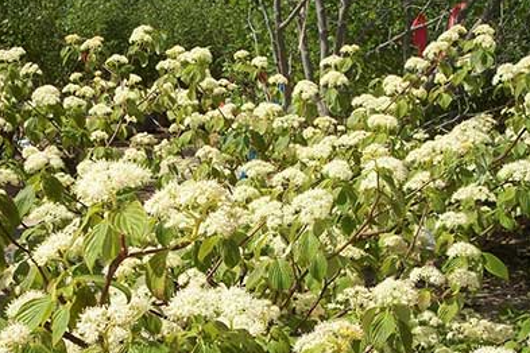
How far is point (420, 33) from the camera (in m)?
5.04
